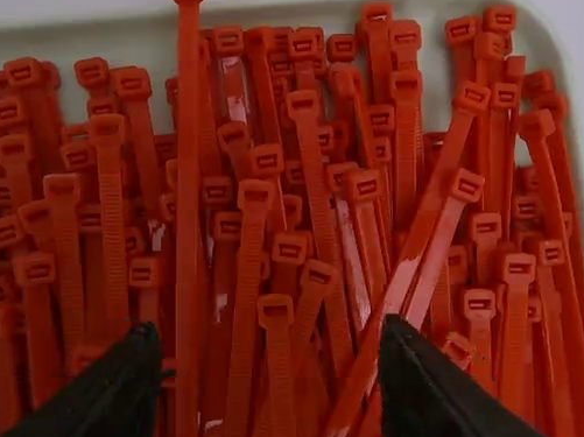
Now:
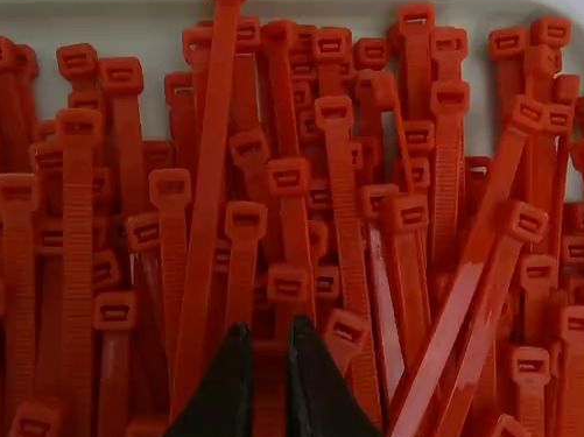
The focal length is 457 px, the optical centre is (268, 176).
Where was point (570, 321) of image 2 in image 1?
[510, 266]
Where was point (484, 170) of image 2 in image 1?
[442, 144]
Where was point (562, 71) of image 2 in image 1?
[512, 53]
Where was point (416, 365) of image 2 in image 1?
[380, 305]
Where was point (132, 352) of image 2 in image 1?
[154, 306]
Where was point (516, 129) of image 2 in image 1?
[463, 109]
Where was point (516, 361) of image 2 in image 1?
[468, 301]
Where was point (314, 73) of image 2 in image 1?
[291, 70]
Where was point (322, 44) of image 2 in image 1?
[296, 44]
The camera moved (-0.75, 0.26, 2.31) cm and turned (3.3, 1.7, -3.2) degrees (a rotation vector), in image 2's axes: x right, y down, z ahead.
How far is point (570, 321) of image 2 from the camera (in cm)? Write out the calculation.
Match in image 1: (510, 266)
Lens distortion: small
With the camera's turn undone = (510, 266) rotated by (-3.3, -1.7, 3.2) degrees = (490, 305)
Disparity in x = 490 - 570 = -80 px
Pixels from centre = 490 - 268 = 222 px
Depth = (focal length · move right - pixels from centre · move ahead) / disparity = (457 · (-0.75) - 222 · 2.31) / (-80) = (-342.75 - 512.82) / (-80) = -855.57 / (-80) = 10.7 cm
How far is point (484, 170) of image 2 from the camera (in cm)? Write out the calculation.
Match in image 1: (442, 144)
Lens distortion: small
With the camera's turn undone = (442, 144) rotated by (-3.3, -1.7, 3.2) degrees = (427, 180)
Disparity in x = 427 - 484 = -57 px
Pixels from centre = 427 - 268 = 159 px
Depth = (focal length · move right - pixels from centre · move ahead) / disparity = (457 · (-0.75) - 159 · 2.31) / (-57) = (-342.75 - 367.29) / (-57) = -710.04 / (-57) = 12.5 cm
